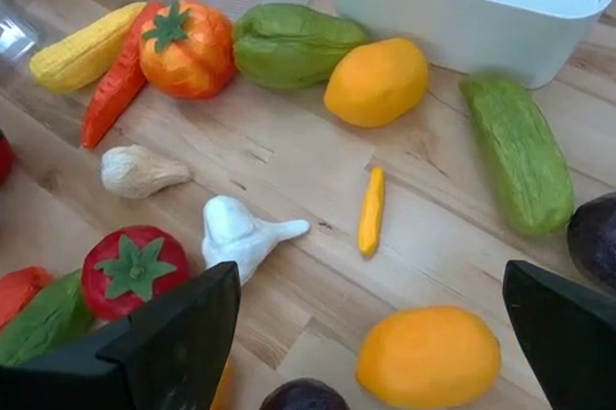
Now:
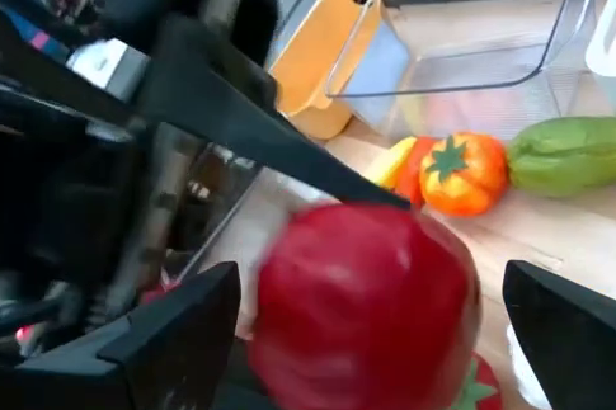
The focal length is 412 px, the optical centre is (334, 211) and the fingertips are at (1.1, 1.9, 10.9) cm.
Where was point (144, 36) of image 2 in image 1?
out of view
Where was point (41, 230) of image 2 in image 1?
out of view
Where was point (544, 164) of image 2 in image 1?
[262, 47]
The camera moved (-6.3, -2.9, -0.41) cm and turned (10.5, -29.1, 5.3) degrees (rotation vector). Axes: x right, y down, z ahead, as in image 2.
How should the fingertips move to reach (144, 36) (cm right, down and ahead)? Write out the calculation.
Match in image 1: out of view, so can't triangulate
Depth by eye ~ 11.9 cm
Right of the camera = (x - centre x) * depth / focal length = (144 - 334) * 11.9 / 412 = -5.5 cm
Down from the camera = (y - centre y) * depth / focal length = (36 - 211) * 11.9 / 412 = -5.1 cm
From the fingertips = (right, down, depth) - fingertips = (-5.5, -5.1, 11.9) - (1.1, 1.9, 10.9) = (-6.6, -7.0, 1.0) cm
Between the fingers? no
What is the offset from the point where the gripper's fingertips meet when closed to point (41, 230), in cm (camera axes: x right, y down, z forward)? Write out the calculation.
Match in image 1: out of view, so can't triangulate
Depth by eye ~ 12.0 cm
Right of the camera ~ -8.7 cm
Down from the camera ~ 0.5 cm
From the fingertips = (right, down, depth) - fingertips = (-8.7, 0.5, 12.0) - (1.1, 1.9, 10.9) = (-9.8, -1.4, 1.1) cm
Between the fingers? no
